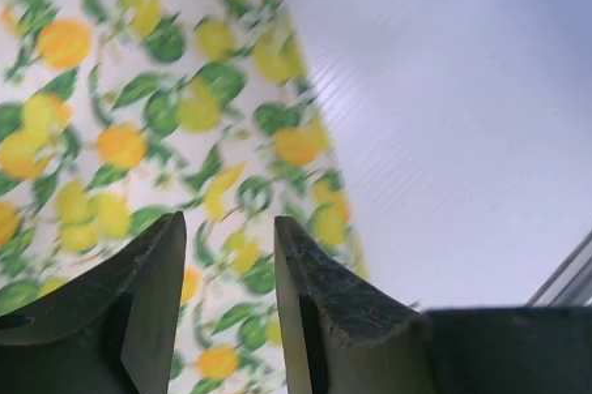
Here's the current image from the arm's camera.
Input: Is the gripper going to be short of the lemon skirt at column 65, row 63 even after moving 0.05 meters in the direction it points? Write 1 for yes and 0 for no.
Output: 1
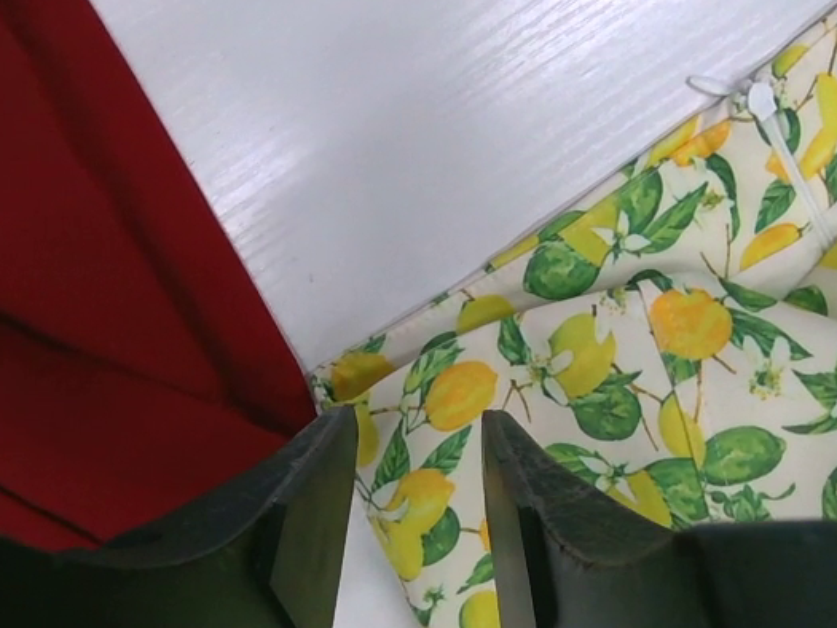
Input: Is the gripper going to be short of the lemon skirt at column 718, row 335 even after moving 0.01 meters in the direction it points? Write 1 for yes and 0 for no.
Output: 1
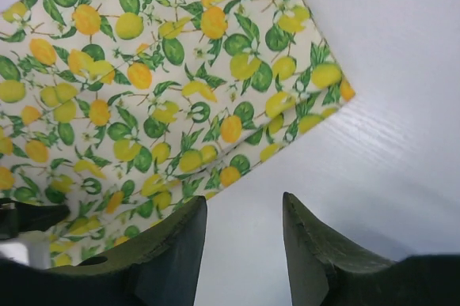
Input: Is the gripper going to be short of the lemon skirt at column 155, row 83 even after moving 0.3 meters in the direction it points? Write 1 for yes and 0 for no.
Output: 0
